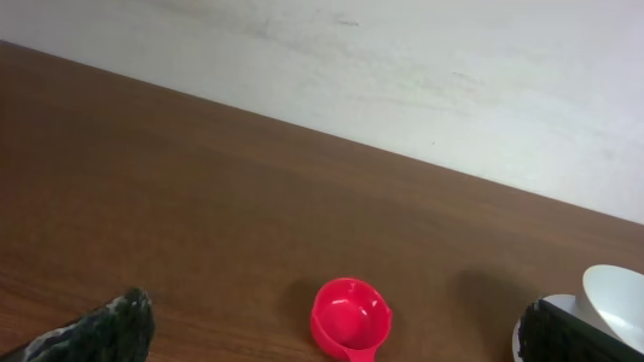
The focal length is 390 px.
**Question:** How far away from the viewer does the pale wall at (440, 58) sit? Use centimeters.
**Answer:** About 55.6 centimeters

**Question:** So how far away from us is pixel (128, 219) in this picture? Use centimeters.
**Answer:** About 35.8 centimeters

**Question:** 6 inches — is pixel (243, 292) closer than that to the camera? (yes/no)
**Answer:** No

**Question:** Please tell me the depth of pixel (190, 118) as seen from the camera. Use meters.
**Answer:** About 0.557 meters

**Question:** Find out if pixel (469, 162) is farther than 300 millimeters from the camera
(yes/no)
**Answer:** Yes

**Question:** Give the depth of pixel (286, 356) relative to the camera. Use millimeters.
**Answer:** About 277 millimeters

